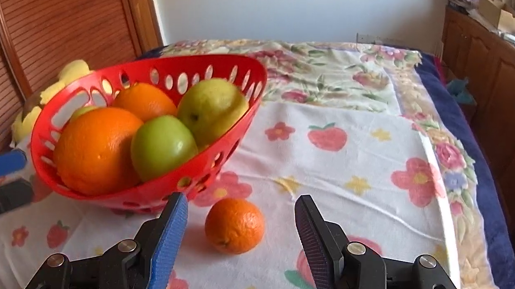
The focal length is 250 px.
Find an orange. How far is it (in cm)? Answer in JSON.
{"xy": [235, 224], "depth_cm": 17.0}
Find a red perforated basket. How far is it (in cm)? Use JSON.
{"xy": [173, 74], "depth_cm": 32.3}
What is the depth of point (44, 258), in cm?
18.4
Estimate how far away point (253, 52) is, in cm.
120.9
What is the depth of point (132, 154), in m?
0.168
